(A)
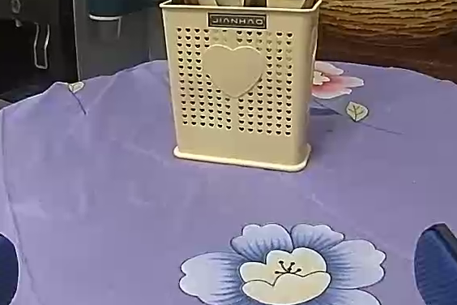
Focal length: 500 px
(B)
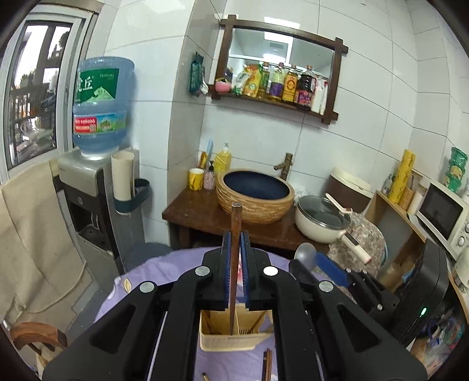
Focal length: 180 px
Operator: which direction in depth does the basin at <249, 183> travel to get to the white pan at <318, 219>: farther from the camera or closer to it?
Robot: closer
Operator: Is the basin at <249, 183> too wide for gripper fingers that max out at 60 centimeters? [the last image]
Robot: no
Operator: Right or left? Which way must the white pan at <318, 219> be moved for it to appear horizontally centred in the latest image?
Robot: left
